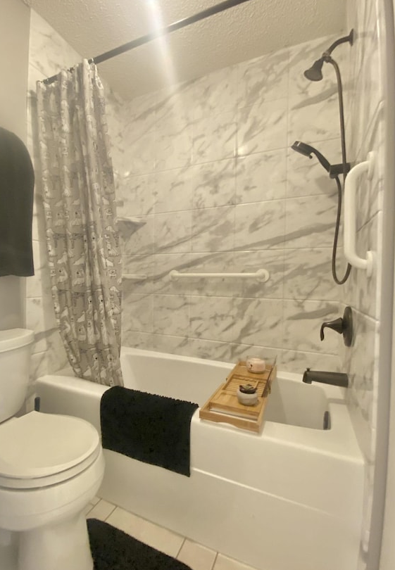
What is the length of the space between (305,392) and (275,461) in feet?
1.89

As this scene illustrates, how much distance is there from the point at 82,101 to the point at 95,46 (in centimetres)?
64

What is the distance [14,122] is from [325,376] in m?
1.93

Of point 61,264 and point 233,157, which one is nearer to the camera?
point 61,264

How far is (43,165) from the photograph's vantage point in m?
1.34

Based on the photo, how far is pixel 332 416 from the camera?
1072mm

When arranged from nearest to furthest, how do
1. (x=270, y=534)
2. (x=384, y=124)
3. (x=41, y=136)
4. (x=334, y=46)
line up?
1. (x=384, y=124)
2. (x=270, y=534)
3. (x=334, y=46)
4. (x=41, y=136)

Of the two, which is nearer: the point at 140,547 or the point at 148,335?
the point at 140,547

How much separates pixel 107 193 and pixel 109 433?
3.68 feet

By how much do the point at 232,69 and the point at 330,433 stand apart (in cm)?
206

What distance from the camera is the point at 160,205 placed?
6.16ft

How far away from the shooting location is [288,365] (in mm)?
1564

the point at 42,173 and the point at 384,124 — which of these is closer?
the point at 384,124

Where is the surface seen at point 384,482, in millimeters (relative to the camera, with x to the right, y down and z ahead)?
(514, 544, 733)

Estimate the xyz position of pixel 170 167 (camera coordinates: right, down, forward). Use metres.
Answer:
(-0.19, -0.82, 1.85)

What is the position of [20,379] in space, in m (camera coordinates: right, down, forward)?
(-0.77, 0.41, 1.12)

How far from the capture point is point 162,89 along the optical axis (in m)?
1.89

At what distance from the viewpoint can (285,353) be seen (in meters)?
1.57

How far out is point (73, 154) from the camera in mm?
1325

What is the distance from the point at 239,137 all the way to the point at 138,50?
31.2 inches

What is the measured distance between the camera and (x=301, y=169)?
1.51 metres

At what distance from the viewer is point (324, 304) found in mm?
1486

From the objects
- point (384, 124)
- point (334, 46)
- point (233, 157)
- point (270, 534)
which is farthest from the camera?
point (233, 157)
